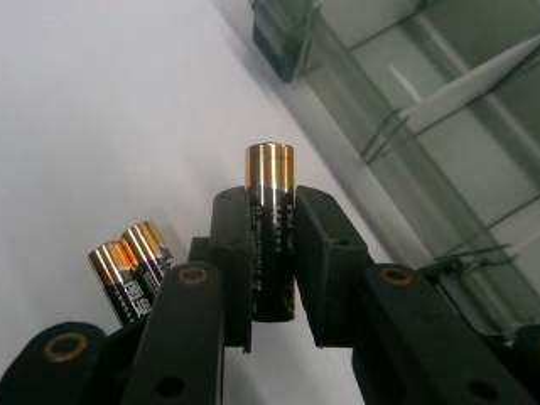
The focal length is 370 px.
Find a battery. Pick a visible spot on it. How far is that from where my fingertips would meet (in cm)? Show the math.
Where the fingertips would meet: pixel (266, 230), depth ≈ 11.2 cm
Battery: pixel (269, 156), depth ≈ 10.6 cm
Forward = object depth − fingertip depth = 10.6 − 11.2 = -0.6 cm
Right of the fingertips ≈ 0.0 cm
Down from the fingertips ≈ -2.2 cm
Straight-line distance = √(forward² + right² + down²) = √((-0.6)² + 0.0² + (-2.2)²) = 2.3 cm
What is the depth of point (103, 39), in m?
0.173
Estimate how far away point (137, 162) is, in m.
0.157
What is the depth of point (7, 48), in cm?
17.4
